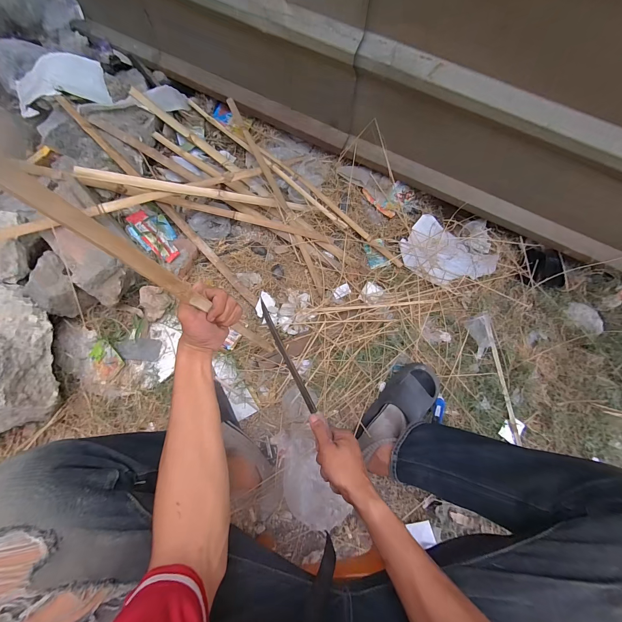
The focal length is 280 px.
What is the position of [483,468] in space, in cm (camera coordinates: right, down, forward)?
(29.2, 26.5, 47.4)

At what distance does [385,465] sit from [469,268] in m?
0.62

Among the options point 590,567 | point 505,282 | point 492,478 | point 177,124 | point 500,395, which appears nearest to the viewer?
point 590,567

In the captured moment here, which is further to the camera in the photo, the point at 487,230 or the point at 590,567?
the point at 487,230

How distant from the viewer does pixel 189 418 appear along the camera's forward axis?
1.240ft

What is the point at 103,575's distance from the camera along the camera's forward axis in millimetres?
281

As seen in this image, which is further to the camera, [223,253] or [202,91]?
[202,91]

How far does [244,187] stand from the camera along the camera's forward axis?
90.9cm

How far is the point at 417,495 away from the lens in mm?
708

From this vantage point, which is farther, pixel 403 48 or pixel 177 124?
pixel 177 124

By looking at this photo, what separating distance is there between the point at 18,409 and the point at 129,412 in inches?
8.19

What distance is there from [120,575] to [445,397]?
72.4cm

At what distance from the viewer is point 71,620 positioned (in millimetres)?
261

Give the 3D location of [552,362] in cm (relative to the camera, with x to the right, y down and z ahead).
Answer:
(66.8, 14.2, 77.8)

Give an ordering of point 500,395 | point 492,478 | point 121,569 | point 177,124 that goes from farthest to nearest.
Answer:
point 177,124, point 500,395, point 492,478, point 121,569

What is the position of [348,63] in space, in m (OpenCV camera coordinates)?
(0.090, -0.592, 0.673)

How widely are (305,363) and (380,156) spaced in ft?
2.24

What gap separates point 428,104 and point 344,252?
1.644ft

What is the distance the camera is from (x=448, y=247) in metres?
0.87

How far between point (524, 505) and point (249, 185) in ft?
3.22

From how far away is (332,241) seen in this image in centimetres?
86.3

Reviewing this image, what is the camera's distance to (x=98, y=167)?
862mm

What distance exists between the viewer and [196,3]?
0.77 meters
